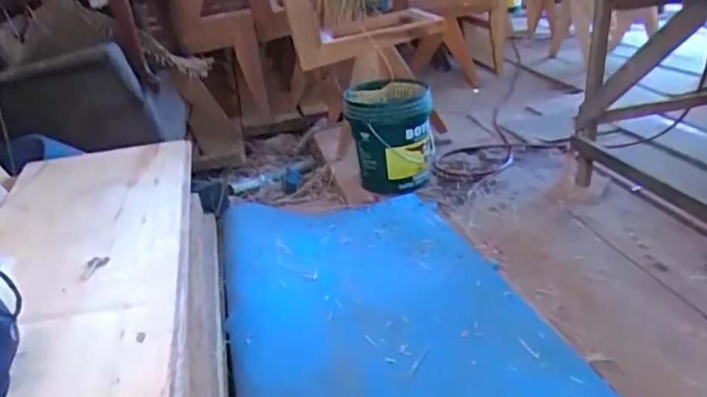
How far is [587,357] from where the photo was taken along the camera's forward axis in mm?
1115

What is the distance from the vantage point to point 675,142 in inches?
86.34

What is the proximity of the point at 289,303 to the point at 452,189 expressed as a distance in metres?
0.824

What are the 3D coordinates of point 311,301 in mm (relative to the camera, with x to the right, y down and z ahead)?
(-99, 248, 1314)

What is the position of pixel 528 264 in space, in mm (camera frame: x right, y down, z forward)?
(520, 197, 1581)

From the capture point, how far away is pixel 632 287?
4.379ft

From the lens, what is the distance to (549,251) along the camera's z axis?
1591 mm

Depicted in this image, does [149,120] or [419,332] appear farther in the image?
[149,120]

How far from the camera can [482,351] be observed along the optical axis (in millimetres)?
1155

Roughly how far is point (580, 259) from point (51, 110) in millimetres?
1635

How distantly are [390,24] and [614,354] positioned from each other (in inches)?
61.88

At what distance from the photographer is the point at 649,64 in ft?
4.826

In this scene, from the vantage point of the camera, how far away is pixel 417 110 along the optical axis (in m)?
1.862

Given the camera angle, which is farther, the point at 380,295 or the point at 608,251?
the point at 608,251

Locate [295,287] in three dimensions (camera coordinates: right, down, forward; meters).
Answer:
(-0.143, 0.222, 1.356)

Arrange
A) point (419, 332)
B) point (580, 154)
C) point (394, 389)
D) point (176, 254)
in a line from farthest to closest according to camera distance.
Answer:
point (580, 154), point (419, 332), point (394, 389), point (176, 254)

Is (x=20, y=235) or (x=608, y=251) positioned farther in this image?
(x=608, y=251)

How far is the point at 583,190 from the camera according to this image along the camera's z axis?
1.763 meters

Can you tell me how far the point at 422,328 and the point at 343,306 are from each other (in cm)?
19.1

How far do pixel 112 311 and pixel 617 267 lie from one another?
1.239 m

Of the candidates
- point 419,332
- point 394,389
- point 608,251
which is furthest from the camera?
point 608,251

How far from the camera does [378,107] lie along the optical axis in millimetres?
1802

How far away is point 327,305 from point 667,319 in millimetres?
784
